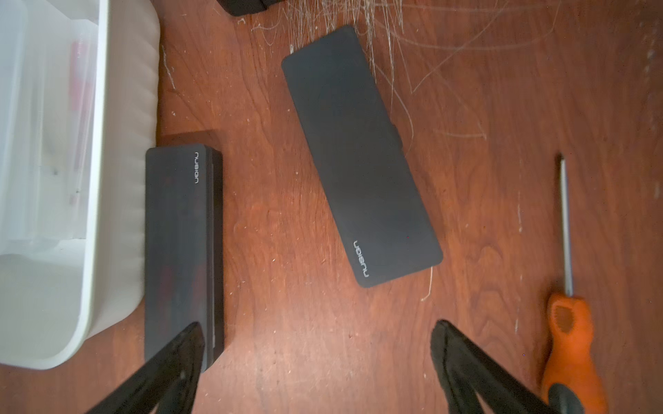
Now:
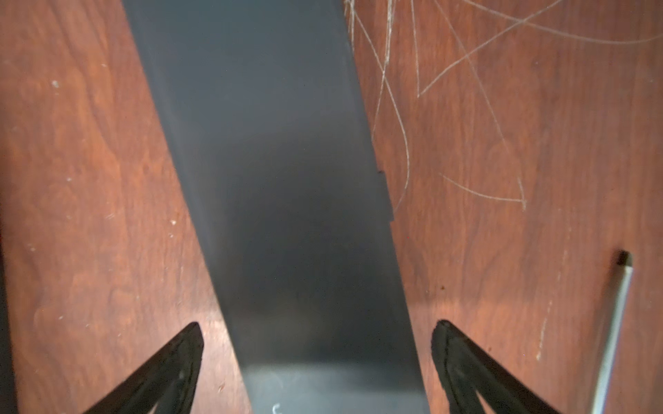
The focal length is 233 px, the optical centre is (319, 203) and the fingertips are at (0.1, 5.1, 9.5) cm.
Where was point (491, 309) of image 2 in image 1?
[479, 200]
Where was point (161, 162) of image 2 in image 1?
[291, 145]
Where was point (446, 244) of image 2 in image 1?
[441, 165]
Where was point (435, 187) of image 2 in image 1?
[429, 135]
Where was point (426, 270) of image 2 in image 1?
[432, 182]
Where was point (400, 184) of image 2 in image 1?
[409, 137]
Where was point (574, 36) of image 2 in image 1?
[492, 47]
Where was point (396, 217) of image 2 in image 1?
[409, 154]
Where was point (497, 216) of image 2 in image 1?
[469, 145]
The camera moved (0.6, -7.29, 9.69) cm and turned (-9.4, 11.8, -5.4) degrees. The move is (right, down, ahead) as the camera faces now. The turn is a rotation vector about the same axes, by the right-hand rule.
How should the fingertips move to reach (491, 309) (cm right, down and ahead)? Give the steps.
Same point in image 1: (479, 200)
Lens distortion: small
Without the rotation = (479, 200) rotated by (9.4, -11.8, 5.4) degrees = (419, 175)
Disparity in y = 175 - 309 = -134 px
Pixels from centre = 175 - 203 = -28 px
Depth = (focal length * move down - pixels from centre * move ahead) / disparity = (233 * (-7.29) - (-28) * 9.69) / (-134) = (-1698.57 - (-271.32)) / (-134) = -1427.25 / (-134) = 10.7 cm
Right of the camera ~ 8.0 cm
Down from the camera ~ 4.6 cm
Offset = (right, down, depth) - fingertips = (8.0, 4.6, 10.7) - (0.1, 5.1, 9.5) = (7.9, -0.5, 1.2) cm
Between the fingers? no
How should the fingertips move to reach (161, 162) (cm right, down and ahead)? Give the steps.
Same point in image 1: (291, 145)
Lens distortion: small
Without the rotation = (291, 145) rotated by (9.4, -11.8, 5.4) degrees = (245, 93)
Disparity in x = 245 - 161 = 84 px
Pixels from centre = 245 - 319 = -74 px
Depth = (focal length * move right - pixels from centre * move ahead) / disparity = (233 * 0.6 - (-74) * 9.69) / 84 = (139.8 - (-717.06)) / 84 = 856.86 / 84 = 10.2 cm
Right of the camera = (x - centre x) * depth / focal length = (161 - 319) * 10.2 / 233 = -6.9 cm
Down from the camera = (y - centre y) * depth / focal length = (162 - 203) * 10.2 / 233 = -1.8 cm
Offset = (right, down, depth) - fingertips = (-6.9, -1.8, 10.2) - (0.1, 5.1, 9.5) = (-7.0, -6.9, 0.7) cm
Between the fingers? no
